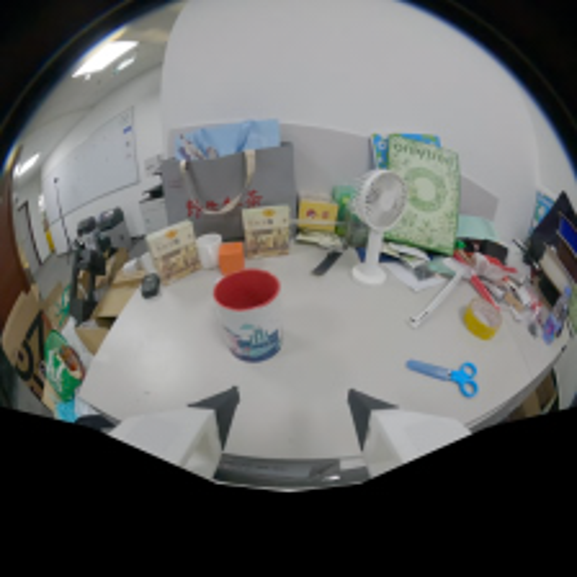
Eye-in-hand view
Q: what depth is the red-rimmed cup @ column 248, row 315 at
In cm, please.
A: 23.8 cm
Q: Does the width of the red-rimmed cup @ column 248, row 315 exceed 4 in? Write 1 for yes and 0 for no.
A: 0
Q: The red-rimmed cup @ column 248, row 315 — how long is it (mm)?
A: 122 mm
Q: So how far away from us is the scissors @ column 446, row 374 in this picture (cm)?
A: 23.7 cm
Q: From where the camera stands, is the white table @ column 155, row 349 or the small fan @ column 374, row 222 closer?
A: the white table
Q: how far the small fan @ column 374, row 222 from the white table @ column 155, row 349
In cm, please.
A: 41.2 cm
